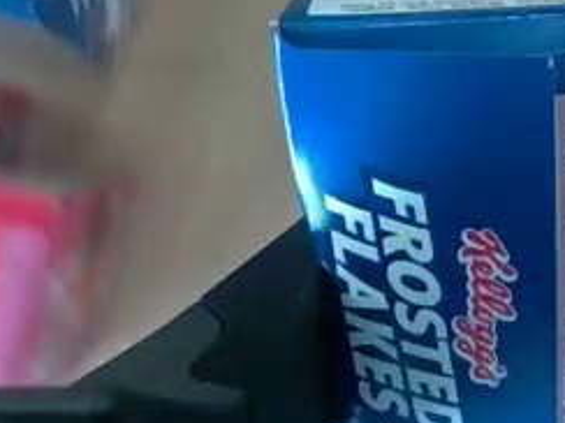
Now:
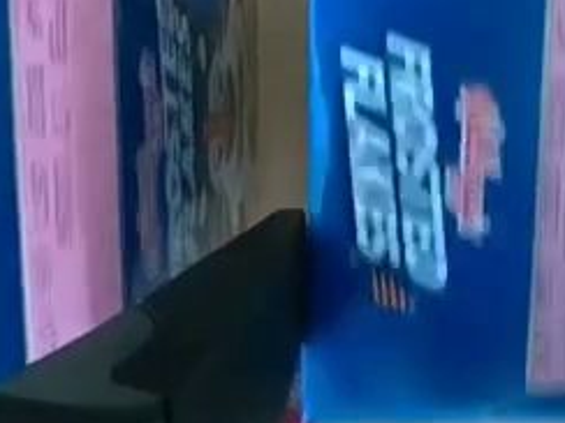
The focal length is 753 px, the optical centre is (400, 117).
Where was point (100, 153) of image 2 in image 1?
out of view
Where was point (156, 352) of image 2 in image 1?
on the gripper
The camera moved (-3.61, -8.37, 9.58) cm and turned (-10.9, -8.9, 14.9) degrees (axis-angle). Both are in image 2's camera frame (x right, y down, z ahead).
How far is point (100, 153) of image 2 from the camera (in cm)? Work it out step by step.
Match in image 1: out of view, so can't triangulate
Depth by eye: about 9.6 cm
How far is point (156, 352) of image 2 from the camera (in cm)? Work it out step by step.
Match in image 1: it moves with the camera, so can't triangulate
Depth by eye: about 6.3 cm
